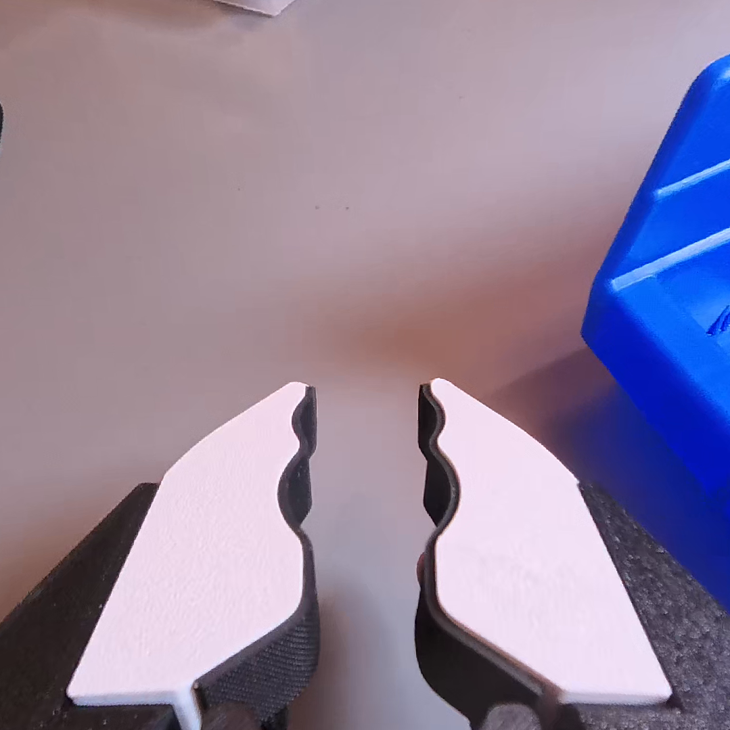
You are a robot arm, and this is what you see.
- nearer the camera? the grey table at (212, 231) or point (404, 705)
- Looking at the grey table at (212, 231) and point (404, 705), what sits nearer the lens is point (404, 705).
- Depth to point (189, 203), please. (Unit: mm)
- From the lens, point (189, 203) is about 284 millimetres away.
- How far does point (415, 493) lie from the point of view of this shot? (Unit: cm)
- In this image, the depth of point (415, 493) is roughly 18.4 centimetres.
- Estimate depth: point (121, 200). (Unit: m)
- The estimated depth of point (121, 200) from the camera is 0.294 metres.
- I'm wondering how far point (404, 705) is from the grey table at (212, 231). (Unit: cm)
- The actual distance between the grey table at (212, 231) and point (404, 705) is close to 21.9 centimetres.
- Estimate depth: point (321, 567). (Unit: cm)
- The distance between the lens and point (321, 567) is 17.4 centimetres.
